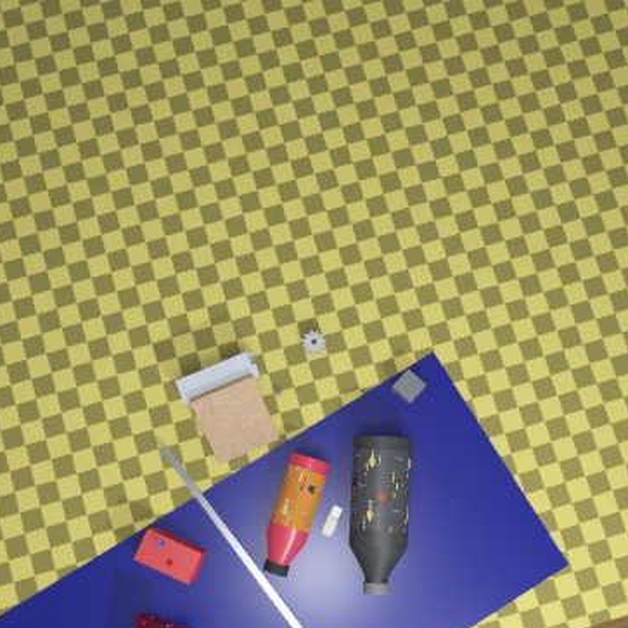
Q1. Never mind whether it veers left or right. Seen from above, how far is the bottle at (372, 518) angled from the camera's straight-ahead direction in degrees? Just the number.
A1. 6

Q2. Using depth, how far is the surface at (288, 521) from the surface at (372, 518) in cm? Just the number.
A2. 10.0

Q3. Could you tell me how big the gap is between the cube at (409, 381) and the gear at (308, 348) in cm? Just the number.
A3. 9.6

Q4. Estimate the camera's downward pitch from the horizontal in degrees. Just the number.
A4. 79

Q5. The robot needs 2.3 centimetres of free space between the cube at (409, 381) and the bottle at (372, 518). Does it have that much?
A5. yes

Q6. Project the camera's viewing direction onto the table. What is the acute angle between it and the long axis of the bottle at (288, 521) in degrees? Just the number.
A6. 21

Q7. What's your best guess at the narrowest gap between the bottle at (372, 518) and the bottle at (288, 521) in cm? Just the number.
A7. 2.7

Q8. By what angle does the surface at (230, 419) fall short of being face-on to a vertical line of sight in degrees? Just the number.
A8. 36

